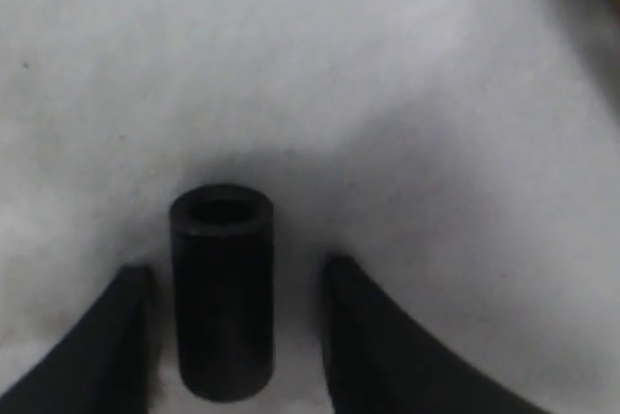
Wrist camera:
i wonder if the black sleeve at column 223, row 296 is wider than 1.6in no
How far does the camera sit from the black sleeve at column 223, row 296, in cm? Depth: 9.7cm.
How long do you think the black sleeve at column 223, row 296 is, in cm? Roughly 3.8cm at its longest.
